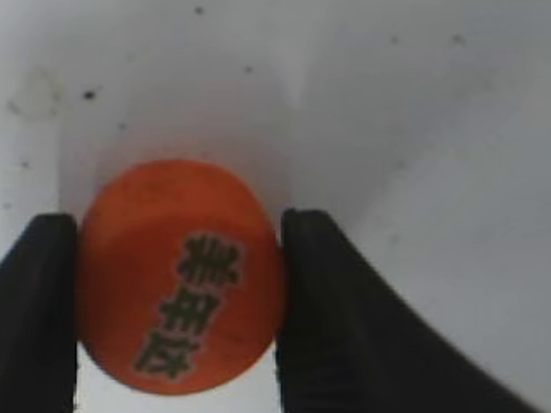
**Work out how far the cap at x=182, y=276 is from the camera's viewpoint. (Unit: m) Just the number.**
0.108

**i need the depth for the surface at x=199, y=324
(Unit: m) Just the number.**
0.111

**Estimate how far from the lens the surface at x=35, y=399 is. (Unit: m) Just the number.**
0.089

**The surface at x=51, y=272: less than 0.2 meters from camera? (Y/N)**
Y.

**Estimate the camera's range to the surface at x=229, y=199. (Unit: m) Just the number.**
0.111

**The surface at x=215, y=216 — depth in m? Just the number.**
0.107

**Distance from the surface at x=37, y=220 to the cap at x=182, y=276 in m? Just the number.**
0.022

**Could you estimate how far the surface at x=292, y=60 is from the camera in m? Just the number.**
0.116

